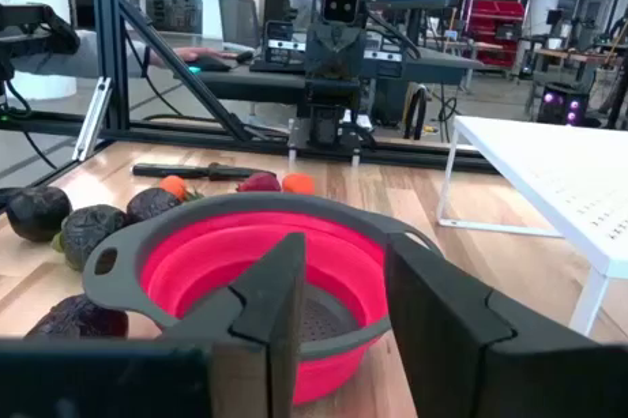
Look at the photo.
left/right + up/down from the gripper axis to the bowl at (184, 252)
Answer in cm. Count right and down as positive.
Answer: -10.4, 12.0
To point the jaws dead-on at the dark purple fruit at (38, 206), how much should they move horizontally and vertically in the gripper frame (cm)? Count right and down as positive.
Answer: -26.6, 12.0
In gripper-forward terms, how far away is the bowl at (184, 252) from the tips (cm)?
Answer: 20.3
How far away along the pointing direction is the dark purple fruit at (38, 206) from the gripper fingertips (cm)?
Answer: 28.8
